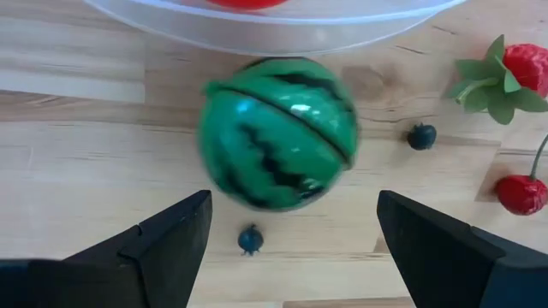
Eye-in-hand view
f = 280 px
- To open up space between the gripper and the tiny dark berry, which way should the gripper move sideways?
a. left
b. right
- b
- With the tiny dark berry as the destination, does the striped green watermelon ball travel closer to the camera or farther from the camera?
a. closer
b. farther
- b
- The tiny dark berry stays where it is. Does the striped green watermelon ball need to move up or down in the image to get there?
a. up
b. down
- b
